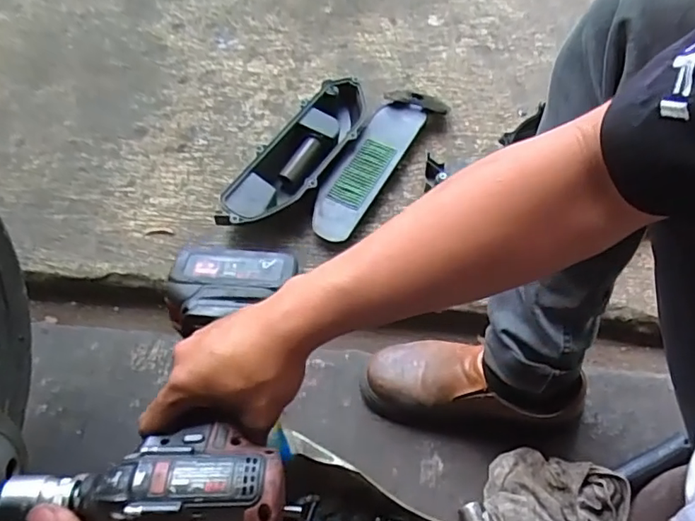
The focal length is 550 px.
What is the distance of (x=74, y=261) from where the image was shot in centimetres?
92.5

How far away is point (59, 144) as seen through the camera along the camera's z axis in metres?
1.097

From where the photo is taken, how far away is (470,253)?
35.3cm

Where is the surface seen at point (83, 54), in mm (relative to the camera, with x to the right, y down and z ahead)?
(-553, -434, 1238)

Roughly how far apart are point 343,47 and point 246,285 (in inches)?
33.05

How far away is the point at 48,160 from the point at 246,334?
2.823 ft

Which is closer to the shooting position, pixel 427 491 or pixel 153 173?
pixel 427 491

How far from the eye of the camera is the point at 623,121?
0.296m

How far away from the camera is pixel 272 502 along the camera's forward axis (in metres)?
0.354

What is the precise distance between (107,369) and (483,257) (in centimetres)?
61.6

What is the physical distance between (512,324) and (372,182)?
0.431 meters

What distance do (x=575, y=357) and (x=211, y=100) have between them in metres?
0.872

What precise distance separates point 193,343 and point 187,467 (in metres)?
0.087

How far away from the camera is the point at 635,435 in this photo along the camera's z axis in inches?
26.37

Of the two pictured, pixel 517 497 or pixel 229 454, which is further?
pixel 517 497

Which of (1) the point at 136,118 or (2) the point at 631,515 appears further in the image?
(1) the point at 136,118

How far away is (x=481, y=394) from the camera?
2.016ft

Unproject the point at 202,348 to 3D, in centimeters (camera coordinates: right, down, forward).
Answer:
(-10.2, 6.3, 39.9)

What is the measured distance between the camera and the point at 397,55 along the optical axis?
1.139 metres

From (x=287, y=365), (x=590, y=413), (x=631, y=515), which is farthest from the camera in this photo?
(x=590, y=413)

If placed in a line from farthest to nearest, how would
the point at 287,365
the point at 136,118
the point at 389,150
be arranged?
the point at 136,118
the point at 389,150
the point at 287,365

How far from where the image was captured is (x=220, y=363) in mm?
382

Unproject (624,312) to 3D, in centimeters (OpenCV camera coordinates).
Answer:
(43.0, 8.1, 80.4)
